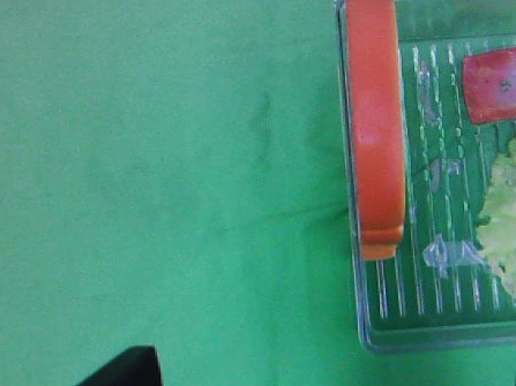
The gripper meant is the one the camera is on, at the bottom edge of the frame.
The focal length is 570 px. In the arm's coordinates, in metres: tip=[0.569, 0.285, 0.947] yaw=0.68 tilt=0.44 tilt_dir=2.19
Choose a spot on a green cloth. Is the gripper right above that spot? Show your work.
Green cloth: at (158, 189)
Spot straight below the gripper: (319, 315)
Gap right in the picture ≈ -0.096 m
Gap up in the picture ≈ 0.074 m
Picture right, in the arm's axes = (cos(yaw), sin(yaw)) = (cos(0.68), sin(0.68)) = (0.778, 0.629)
Picture up, in the arm's axes = (-sin(yaw), cos(yaw)) = (-0.629, 0.778)
Move = gap right * picture right + gap up * picture up = -0.096 * (0.778, 0.629) + 0.074 * (-0.629, 0.778) = (-0.121, -0.003) m
New position = tip + move = (0.569, 0.285) + (-0.121, -0.003) = (0.448, 0.282) m
Distance to move = sqrt((-0.121)^2 + (-0.003)^2) = 0.121 m
Lined up (within 0.02 m)? 0.121 >= 0.02, so no
